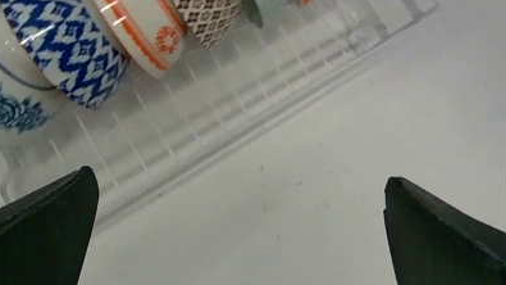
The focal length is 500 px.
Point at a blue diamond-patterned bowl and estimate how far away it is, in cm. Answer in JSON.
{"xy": [51, 16], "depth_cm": 32.5}
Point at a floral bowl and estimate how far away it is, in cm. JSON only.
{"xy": [0, 102], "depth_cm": 31.9}
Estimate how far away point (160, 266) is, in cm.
44.6
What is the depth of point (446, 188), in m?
0.582
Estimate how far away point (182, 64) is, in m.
0.497
